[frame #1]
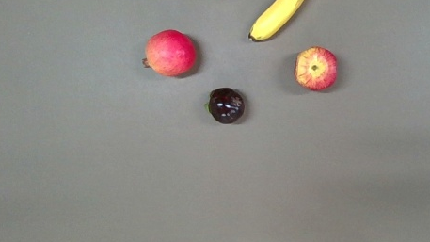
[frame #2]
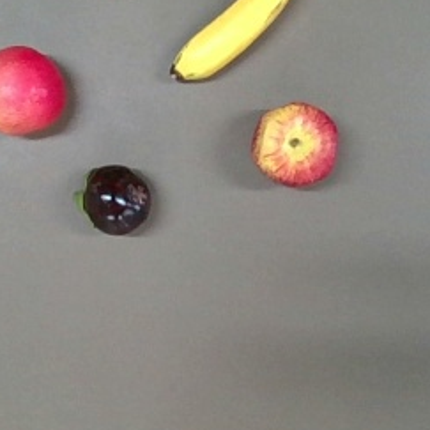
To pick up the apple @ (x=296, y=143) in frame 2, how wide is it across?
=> around 7.0 centimetres
